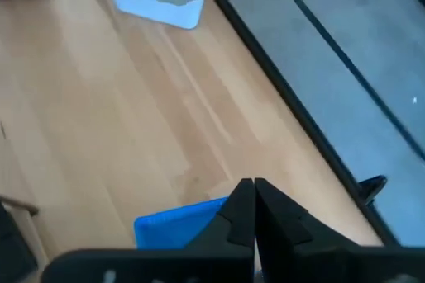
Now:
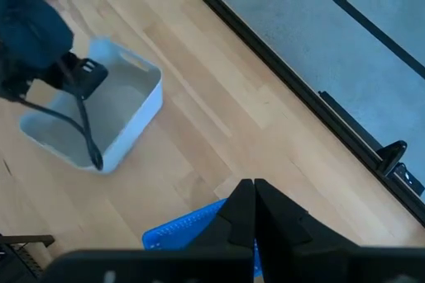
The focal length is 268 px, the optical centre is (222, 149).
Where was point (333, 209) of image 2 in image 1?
hidden
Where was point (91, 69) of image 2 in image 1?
moved
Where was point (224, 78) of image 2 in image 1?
[233, 89]
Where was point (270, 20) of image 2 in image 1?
[270, 49]
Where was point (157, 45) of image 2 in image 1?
[176, 46]
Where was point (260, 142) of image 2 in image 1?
[257, 154]
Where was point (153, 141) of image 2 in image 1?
[157, 134]
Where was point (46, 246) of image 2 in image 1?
[31, 215]
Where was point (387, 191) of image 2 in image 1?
[363, 220]
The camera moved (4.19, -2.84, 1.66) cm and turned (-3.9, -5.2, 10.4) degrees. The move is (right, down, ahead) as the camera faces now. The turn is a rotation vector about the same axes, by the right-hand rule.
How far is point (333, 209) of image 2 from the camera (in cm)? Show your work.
In image 1: hidden, so can't triangulate
Estimated depth ≈ 46.7 cm
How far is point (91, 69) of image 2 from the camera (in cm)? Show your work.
In image 1: it moved, so can't triangulate
Estimated depth ≈ 36.4 cm
